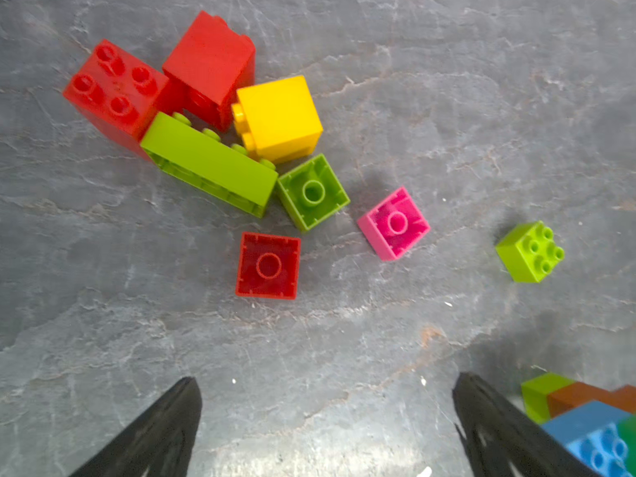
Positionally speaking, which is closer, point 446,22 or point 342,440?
point 342,440

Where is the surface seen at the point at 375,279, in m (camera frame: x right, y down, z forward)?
(0.039, 0.026, 0.187)

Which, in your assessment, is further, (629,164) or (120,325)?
(629,164)

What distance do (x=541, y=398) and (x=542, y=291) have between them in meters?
0.075

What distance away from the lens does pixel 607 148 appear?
25.3 centimetres

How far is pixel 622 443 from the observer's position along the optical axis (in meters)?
0.145

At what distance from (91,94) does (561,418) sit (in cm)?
29.4

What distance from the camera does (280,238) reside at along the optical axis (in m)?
0.152

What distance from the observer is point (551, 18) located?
253mm

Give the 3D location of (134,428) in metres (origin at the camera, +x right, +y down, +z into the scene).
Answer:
(-0.047, 0.046, 0.073)

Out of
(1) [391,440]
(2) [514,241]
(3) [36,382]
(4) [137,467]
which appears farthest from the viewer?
(2) [514,241]

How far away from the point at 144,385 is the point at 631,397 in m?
0.287

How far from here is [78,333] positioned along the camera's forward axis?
0.483ft

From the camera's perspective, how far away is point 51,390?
0.468ft

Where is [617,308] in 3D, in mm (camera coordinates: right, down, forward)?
(262, 57, 236)

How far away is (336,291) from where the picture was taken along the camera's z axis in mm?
180

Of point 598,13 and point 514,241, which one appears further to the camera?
point 598,13

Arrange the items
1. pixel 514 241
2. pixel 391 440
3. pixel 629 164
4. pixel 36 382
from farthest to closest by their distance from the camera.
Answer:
1. pixel 629 164
2. pixel 514 241
3. pixel 391 440
4. pixel 36 382

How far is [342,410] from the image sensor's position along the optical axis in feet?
0.570

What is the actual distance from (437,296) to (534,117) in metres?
0.176

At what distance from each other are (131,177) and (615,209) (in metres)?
0.389

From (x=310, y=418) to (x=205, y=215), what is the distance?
131mm

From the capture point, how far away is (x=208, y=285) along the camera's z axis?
0.163 meters
